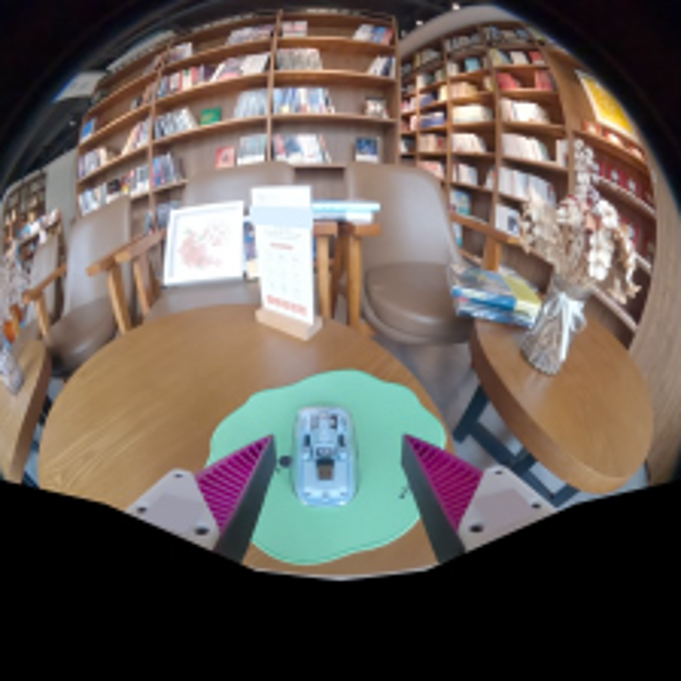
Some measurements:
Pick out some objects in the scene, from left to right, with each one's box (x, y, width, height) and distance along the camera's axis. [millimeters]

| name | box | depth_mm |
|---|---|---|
| brown leather chair | [146, 161, 149, 161] | 802 |
| framed picture | [164, 201, 79, 85] | 792 |
| green mat | [207, 371, 240, 194] | 285 |
| stack of books | [274, 134, 57, 30] | 1383 |
| brown leather chair | [347, 161, 124, 183] | 756 |
| stack of books | [450, 264, 91, 64] | 461 |
| stack of books | [453, 134, 33, 18] | 1962 |
| glass vase | [520, 274, 70, 100] | 328 |

